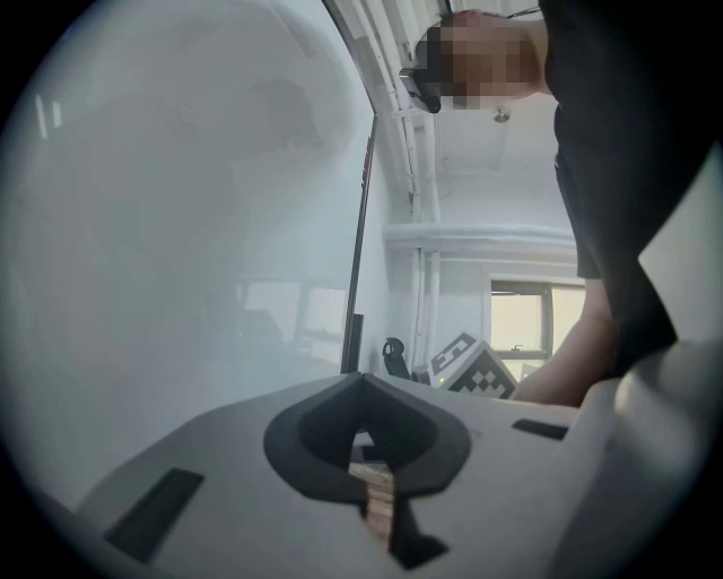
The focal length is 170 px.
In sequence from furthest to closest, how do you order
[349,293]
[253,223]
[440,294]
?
[440,294], [349,293], [253,223]

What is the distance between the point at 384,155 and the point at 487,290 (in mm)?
1883

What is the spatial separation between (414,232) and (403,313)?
0.899 m

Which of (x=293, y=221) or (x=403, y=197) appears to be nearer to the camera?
(x=293, y=221)

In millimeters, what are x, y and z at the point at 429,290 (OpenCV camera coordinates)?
(736, -11, 1767)

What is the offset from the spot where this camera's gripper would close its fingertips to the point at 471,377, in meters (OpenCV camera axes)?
(0.083, 0.018, 0.008)

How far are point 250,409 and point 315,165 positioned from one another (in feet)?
0.714

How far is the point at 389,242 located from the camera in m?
1.766

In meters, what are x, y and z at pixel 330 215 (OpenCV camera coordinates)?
(-0.039, -0.095, 0.202)

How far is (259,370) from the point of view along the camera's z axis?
11.3 centimetres

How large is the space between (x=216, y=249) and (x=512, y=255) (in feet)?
7.853

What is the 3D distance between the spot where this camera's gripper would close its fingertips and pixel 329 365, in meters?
0.125

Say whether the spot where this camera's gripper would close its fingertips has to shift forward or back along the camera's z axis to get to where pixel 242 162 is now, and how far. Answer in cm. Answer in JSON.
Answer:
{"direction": "back", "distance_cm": 2.5}

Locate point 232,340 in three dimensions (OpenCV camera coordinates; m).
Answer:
(-0.084, 0.033, 0.093)

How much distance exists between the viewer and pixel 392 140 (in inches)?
61.03

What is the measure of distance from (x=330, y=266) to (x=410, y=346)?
165.9cm

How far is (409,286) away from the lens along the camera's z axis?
6.426 ft

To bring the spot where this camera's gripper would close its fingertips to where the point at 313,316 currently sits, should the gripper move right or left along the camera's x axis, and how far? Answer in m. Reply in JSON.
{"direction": "left", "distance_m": 0.060}

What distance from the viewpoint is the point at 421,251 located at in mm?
1826

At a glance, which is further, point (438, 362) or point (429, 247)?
point (429, 247)

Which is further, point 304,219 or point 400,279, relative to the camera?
point 400,279

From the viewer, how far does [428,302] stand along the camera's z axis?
1.730 meters

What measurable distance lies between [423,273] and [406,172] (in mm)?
1124

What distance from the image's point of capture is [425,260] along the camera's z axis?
1.867 m

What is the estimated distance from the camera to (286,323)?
0.143m

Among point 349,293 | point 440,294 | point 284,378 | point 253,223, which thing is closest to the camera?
point 253,223

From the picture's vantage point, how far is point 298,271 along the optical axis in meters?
0.156
